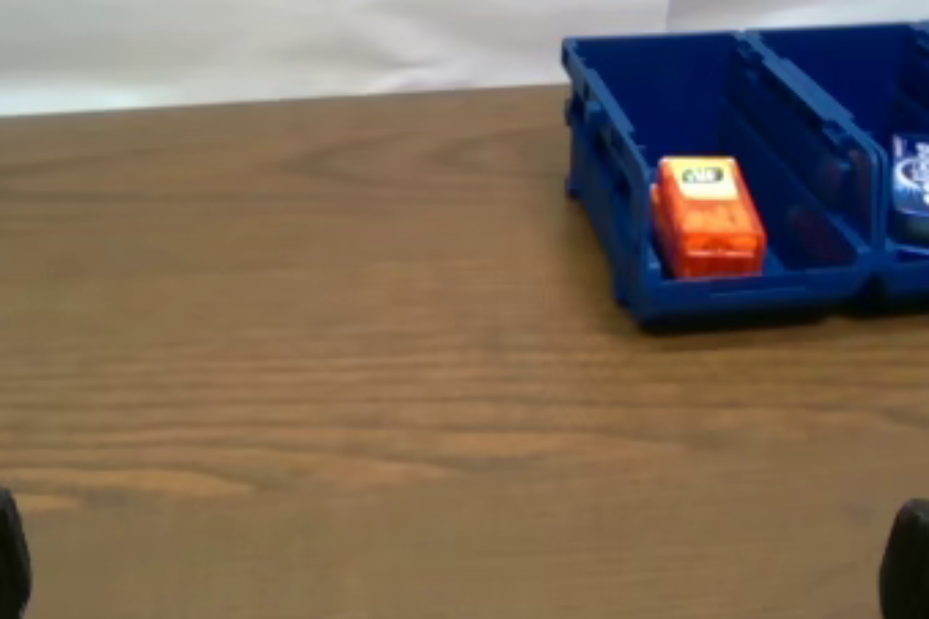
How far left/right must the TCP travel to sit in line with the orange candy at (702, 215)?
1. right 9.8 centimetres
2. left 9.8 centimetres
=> 1.
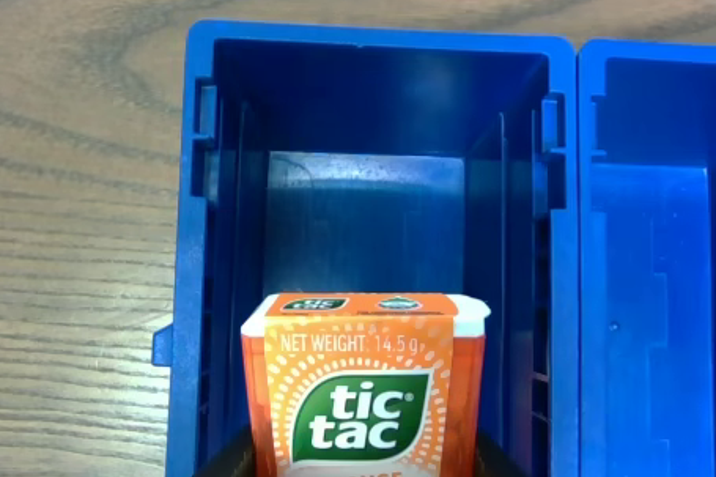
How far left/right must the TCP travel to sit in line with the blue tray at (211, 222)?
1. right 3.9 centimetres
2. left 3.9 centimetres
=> 2.
